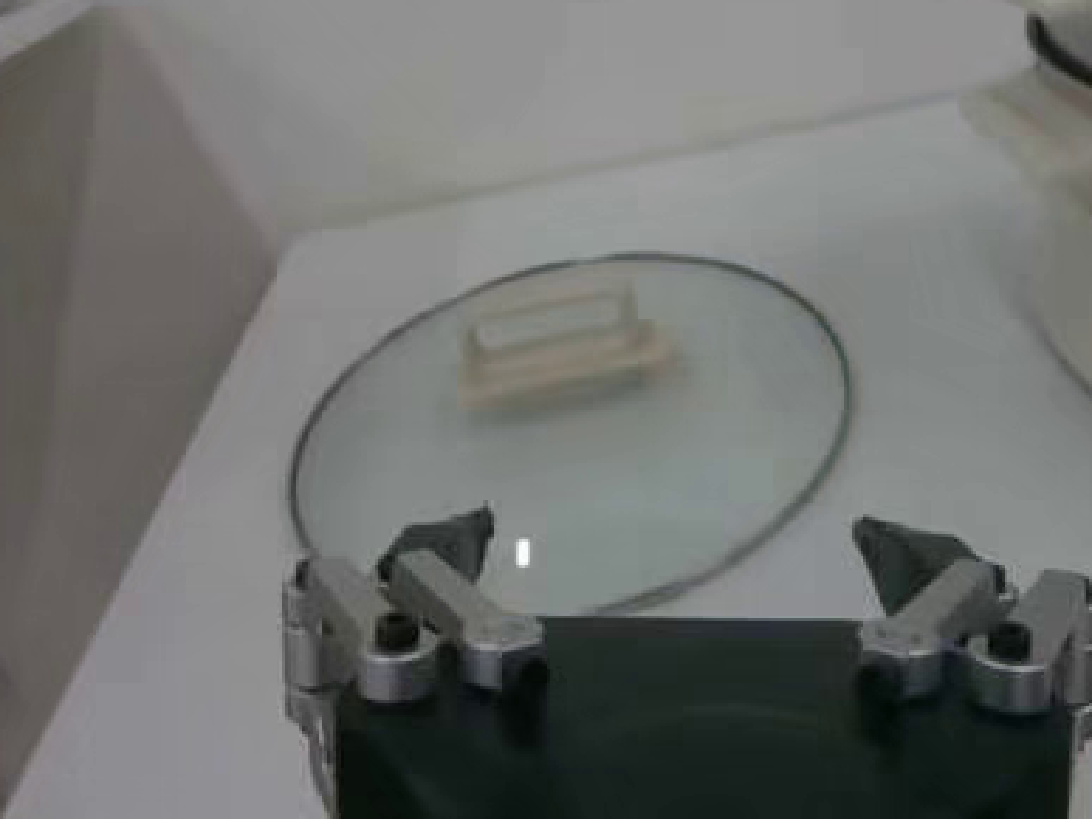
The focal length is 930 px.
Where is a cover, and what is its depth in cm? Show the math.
Position in the image: (571, 430)
Edges: (300, 434), (845, 434)
Size in pixels = 845 − 300 = 545 px
Real size ≈ 27.8 cm
Distance = focal length × real size / size in pixels = 930 × 27.8 / 545 = 47.4 cm
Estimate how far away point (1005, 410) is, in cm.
41.2
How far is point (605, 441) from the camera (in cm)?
44.0
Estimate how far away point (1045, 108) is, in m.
0.354
